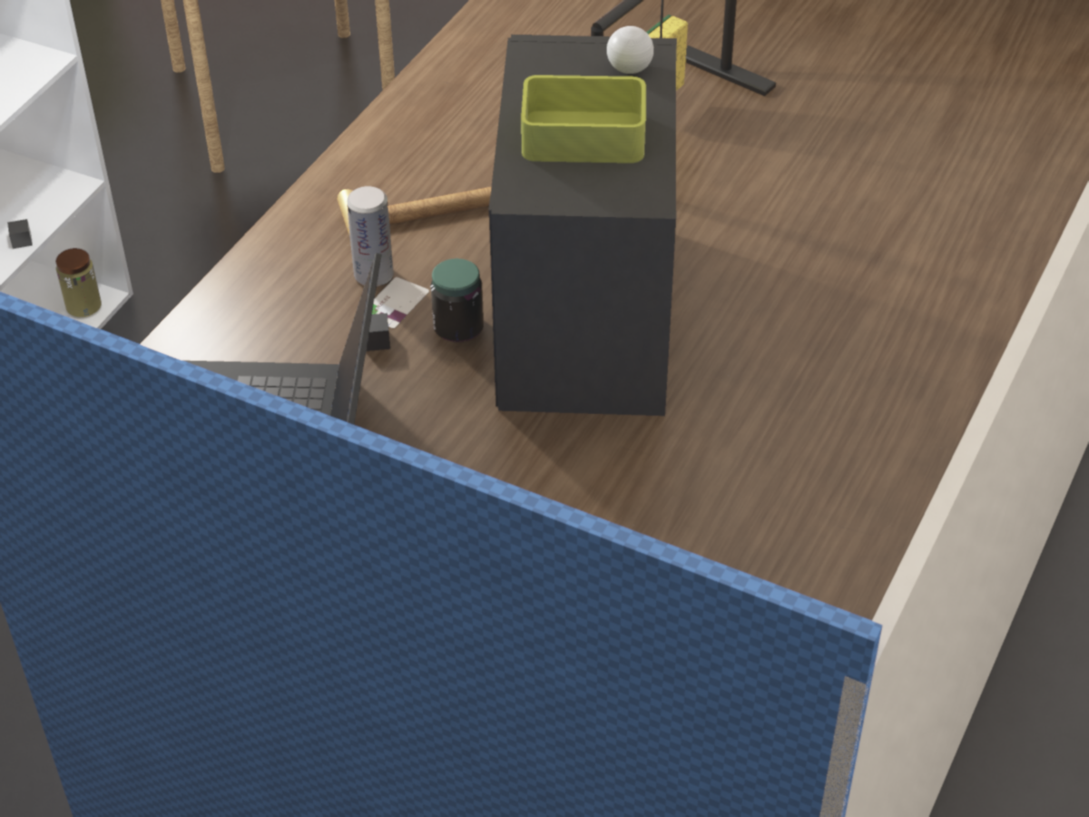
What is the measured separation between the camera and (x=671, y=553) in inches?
66.10

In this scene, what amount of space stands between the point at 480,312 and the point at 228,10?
2188 mm

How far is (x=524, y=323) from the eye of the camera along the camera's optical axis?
223.9 centimetres

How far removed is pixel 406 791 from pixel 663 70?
921 mm

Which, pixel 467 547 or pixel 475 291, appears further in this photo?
pixel 475 291

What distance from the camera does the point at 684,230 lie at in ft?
8.495

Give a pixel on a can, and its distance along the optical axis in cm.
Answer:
(369,232), 244.0 cm

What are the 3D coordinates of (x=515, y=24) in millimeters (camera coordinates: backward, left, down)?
(-2941, 45, -600)

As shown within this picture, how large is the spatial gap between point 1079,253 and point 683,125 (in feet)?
2.591

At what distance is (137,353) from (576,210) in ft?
1.766

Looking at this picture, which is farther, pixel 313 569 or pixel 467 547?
pixel 313 569

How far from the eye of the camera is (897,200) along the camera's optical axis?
103.61 inches

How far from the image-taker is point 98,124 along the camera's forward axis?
4.046 metres

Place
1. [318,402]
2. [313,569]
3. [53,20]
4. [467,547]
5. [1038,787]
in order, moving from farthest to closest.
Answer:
[53,20] → [1038,787] → [318,402] → [313,569] → [467,547]

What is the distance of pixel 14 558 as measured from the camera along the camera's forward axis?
7.422ft

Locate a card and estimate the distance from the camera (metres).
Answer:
[398,300], 2.492 metres

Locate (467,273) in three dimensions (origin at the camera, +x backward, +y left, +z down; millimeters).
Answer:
(-2386, 97, -171)

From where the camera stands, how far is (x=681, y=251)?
2559 millimetres

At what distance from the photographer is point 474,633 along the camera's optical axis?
1.895 m
